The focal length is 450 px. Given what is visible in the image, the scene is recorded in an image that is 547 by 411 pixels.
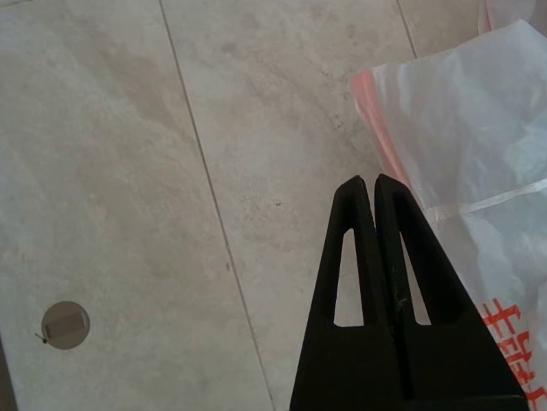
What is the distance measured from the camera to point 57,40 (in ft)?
2.035

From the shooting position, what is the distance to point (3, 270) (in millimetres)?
601

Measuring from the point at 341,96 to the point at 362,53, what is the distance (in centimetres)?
6.6

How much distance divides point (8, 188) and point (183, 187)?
0.217 m

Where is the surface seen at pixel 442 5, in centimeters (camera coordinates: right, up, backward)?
(23.4, 27.6, -58.9)

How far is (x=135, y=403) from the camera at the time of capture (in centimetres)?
57.7

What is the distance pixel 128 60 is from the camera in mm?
610

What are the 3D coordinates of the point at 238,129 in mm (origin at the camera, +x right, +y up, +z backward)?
(-42, 99, -591)

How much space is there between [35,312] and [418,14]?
63.1cm

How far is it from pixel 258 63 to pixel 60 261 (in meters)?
0.355

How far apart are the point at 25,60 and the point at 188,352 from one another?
42.8 cm

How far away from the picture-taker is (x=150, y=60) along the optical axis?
60.8 centimetres

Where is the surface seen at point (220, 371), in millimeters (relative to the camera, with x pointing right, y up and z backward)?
(-64, -207, -569)

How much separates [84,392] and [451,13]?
0.689 metres

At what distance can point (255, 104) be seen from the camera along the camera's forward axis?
592 millimetres

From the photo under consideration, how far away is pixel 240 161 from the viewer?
1.925 feet

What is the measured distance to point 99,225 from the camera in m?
0.596

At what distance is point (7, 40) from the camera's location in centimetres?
62.5
